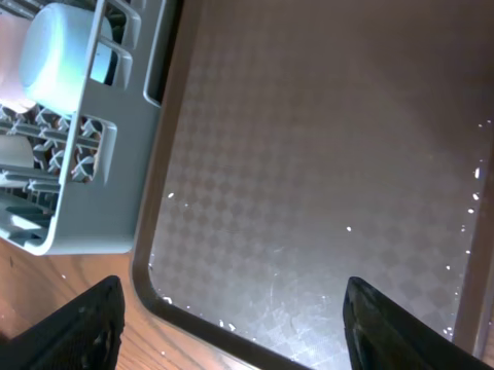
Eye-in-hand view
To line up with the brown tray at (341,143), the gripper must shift right.
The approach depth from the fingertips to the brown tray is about 188mm.
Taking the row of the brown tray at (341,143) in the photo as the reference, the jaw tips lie below it.
